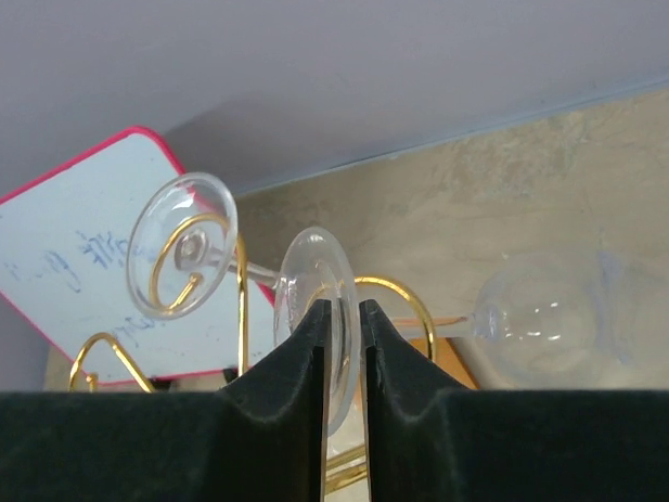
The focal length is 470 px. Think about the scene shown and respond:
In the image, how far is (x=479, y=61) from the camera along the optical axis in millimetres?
419

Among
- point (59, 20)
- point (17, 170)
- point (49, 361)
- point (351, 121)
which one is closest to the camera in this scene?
point (59, 20)

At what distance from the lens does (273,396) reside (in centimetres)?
7.4

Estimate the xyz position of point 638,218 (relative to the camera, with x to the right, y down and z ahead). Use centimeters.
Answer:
(27.9, -3.0, 42.0)

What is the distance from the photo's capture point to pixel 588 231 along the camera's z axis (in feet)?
1.44

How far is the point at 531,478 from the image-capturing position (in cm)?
3.0

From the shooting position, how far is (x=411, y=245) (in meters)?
0.53

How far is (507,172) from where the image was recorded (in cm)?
49.4

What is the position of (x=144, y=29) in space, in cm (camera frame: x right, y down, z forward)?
(-15.3, -17.9, 38.6)

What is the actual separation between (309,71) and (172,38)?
118 millimetres

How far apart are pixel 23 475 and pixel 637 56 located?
51.6 cm

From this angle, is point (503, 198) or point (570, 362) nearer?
point (570, 362)

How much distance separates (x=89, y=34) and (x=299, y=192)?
0.31 meters

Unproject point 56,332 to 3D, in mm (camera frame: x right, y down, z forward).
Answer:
(-390, 114, 668)

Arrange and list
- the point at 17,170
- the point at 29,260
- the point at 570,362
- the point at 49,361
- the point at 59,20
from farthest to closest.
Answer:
1. the point at 49,361
2. the point at 17,170
3. the point at 29,260
4. the point at 570,362
5. the point at 59,20

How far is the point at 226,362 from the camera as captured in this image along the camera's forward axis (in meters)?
0.58

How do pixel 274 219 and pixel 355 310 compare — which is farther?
pixel 274 219

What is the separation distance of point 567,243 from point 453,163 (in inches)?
6.05

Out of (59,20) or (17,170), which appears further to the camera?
(17,170)

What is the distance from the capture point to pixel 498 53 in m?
0.41

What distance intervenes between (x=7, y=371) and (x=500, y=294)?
0.86 m

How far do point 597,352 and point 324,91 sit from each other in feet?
1.16

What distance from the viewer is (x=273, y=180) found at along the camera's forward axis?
663 millimetres
